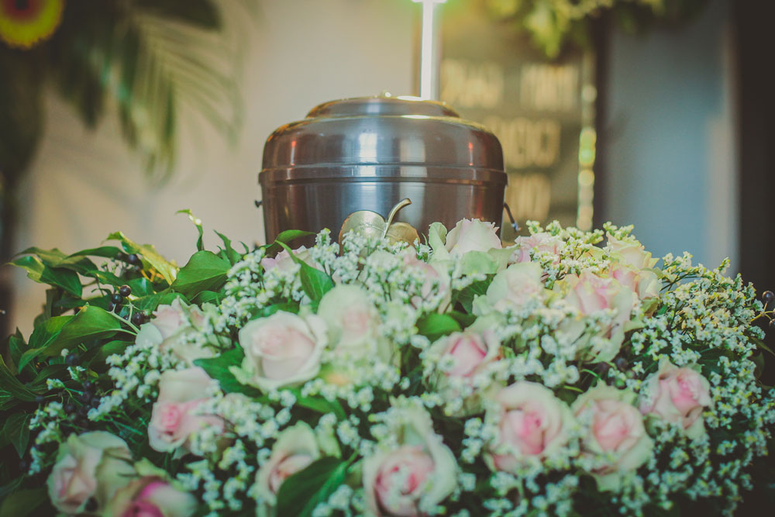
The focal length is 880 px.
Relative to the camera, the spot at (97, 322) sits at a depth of 0.61 m.
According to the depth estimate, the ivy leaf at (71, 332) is 0.61 m from the camera.
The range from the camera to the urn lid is 0.70 m.
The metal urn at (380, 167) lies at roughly 0.70 m from the camera.
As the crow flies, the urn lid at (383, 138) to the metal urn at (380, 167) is 0.02 m.
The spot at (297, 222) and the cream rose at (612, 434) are 0.34 m apart.
